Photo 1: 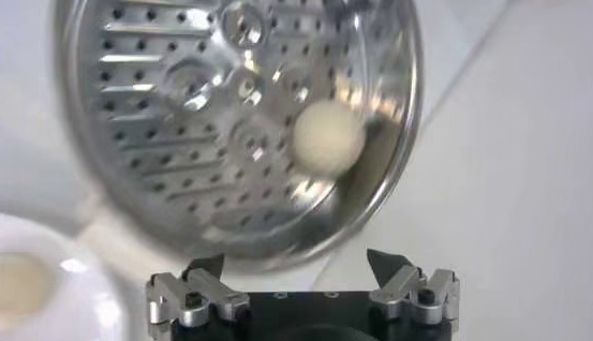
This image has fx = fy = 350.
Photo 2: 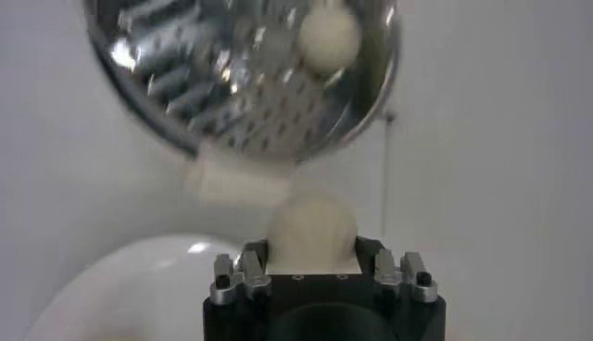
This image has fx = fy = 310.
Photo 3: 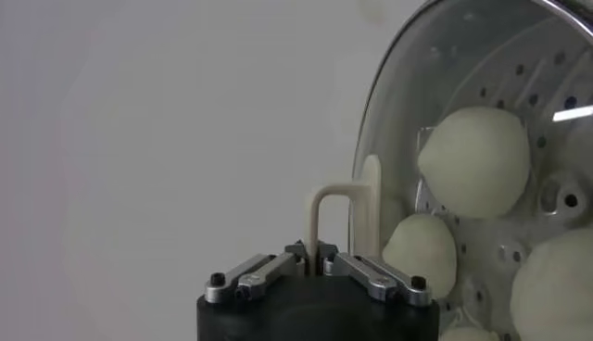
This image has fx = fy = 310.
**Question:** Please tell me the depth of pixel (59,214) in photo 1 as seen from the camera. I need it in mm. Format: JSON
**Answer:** {"result_mm": 386}

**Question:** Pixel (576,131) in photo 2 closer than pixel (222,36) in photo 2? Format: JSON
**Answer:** {"result": false}

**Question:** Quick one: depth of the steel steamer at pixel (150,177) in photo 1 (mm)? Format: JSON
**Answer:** {"result_mm": 294}

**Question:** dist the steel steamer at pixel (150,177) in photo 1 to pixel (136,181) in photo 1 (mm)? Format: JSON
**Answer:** {"result_mm": 12}

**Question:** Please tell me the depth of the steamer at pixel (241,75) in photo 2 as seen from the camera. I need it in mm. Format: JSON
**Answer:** {"result_mm": 323}

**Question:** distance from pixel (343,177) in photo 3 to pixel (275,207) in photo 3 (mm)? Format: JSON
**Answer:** {"result_mm": 126}

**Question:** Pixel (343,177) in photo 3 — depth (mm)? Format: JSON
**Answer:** {"result_mm": 511}

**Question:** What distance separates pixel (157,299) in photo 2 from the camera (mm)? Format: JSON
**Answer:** {"result_mm": 393}

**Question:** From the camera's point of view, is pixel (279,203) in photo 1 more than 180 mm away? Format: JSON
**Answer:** {"result": true}

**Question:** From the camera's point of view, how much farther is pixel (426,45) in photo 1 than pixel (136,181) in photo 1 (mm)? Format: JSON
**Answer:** {"result_mm": 343}

